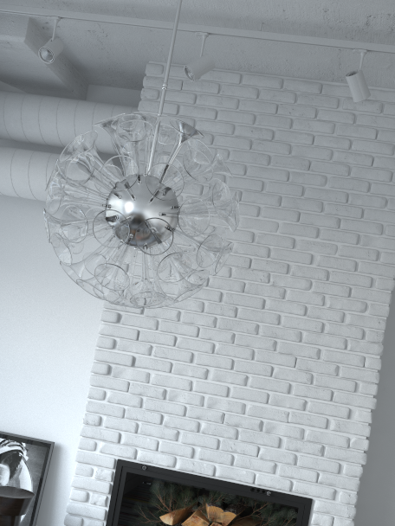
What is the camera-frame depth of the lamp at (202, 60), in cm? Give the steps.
Edges: (209, 34), (189, 79)
True size parallel to the image plane ≈ 24.6 cm
Size in the image = √((209 − 189)² + (79 − 34)²) = 49 px
Focal length ≈ 770 px
Distance = focal length × true size ÷ size in the image = 770 × 24.6 ÷ 49 = 386.6 cm
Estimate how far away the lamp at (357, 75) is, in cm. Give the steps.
Edges: (360, 50), (365, 100)
True size parallel to the image plane ≈ 24.2 cm
Size in the image = √((365 − 360)² + (100 − 50)²) = 50 px
Distance = focal length × true size ÷ size in the image = 770 × 24.2 ÷ 50 = 372.7 cm
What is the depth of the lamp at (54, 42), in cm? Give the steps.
Edges: (59, 19), (39, 58)
True size parallel to the image plane ≈ 22.8 cm
Size in the image = √((59 − 39)² + (58 − 19)²) = 44 px
Distance = focal length × true size ÷ size in the image = 770 × 22.8 ÷ 44 = 399.0 cm
